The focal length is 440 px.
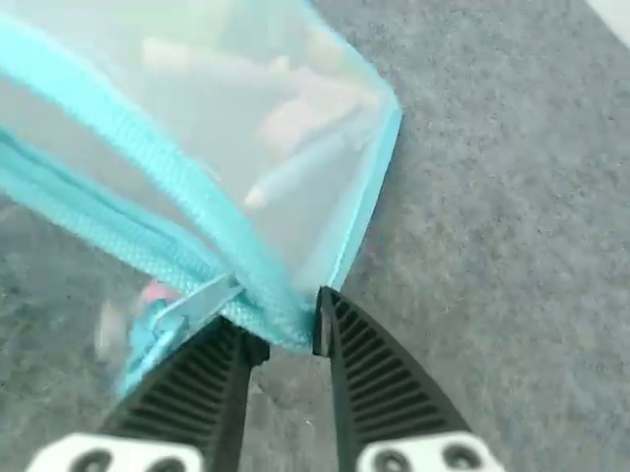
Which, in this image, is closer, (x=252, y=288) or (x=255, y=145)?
(x=252, y=288)

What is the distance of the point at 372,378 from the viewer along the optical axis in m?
0.094

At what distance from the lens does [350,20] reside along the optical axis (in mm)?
282

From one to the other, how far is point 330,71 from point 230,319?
185 mm

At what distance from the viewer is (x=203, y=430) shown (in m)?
0.079

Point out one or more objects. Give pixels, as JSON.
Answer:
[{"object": "pouch", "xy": [218, 128]}]

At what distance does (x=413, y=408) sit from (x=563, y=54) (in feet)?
1.068

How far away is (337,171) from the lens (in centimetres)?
23.2

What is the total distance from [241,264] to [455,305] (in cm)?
19.4

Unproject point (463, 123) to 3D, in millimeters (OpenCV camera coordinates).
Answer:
(90, -73, 288)

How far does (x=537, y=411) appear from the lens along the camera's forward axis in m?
0.261

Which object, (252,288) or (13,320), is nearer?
(252,288)

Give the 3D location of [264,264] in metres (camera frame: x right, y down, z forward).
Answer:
(-0.014, 0.006, 0.102)

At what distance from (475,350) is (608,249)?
4.80 inches

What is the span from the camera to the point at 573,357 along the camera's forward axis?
0.274 meters

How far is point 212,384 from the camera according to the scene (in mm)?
90

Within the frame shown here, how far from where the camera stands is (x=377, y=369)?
9.7 centimetres
